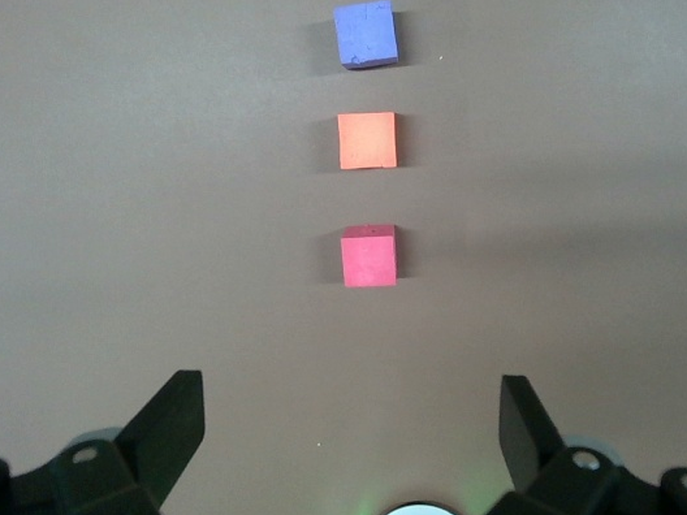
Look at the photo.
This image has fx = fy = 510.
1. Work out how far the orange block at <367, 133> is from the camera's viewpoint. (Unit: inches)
21.7 inches
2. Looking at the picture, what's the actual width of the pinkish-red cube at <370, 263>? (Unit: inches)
2.3 inches
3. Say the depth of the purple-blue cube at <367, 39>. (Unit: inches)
21.0 inches
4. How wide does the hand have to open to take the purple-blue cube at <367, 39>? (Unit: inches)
2.3 inches
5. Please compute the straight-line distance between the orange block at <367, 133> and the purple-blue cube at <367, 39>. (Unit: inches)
3.9 inches
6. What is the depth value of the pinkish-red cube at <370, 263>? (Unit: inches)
22.8 inches
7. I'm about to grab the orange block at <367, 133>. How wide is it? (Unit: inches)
2.4 inches
